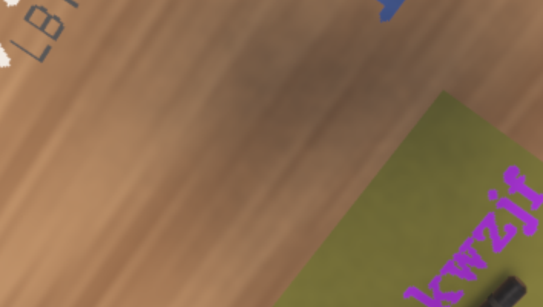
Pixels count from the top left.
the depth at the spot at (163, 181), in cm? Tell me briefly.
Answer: Estimated at 12.6 centimetres.
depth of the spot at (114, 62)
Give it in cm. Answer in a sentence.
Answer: The depth is 12.1 centimetres.
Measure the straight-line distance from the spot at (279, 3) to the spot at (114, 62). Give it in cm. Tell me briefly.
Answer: Around 2.5 centimetres, point to point.
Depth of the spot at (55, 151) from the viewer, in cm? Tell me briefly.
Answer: Close to 12.6 centimetres.
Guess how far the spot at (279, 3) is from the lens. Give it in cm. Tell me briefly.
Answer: Maybe 11.6 centimetres.
